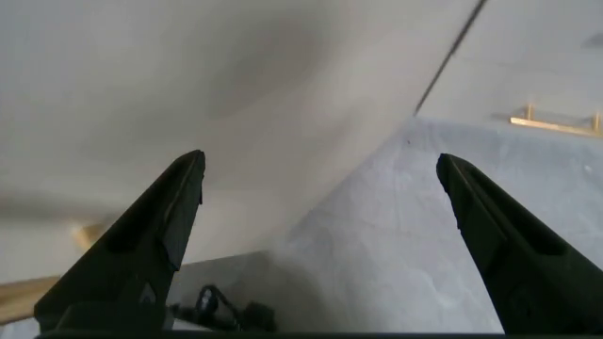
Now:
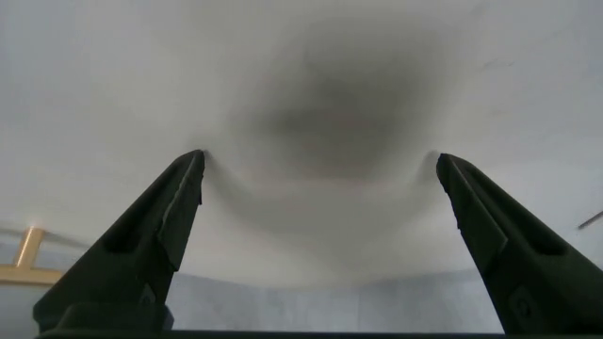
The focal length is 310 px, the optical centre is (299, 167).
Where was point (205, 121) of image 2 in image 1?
out of view
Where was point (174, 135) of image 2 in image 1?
out of view
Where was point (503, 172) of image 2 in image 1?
out of view
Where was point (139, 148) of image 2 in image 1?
out of view
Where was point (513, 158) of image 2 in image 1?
out of view
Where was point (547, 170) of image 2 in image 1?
out of view
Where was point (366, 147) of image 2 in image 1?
out of view
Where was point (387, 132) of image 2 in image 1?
out of view
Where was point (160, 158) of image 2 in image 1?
out of view
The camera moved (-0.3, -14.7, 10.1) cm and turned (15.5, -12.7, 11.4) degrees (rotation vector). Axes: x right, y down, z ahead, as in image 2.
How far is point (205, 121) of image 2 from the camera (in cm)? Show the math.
In image 1: out of view, so can't triangulate
Depth ≈ 16.9 cm
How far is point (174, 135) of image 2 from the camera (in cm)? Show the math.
In image 1: out of view, so can't triangulate
Depth ≈ 17.9 cm
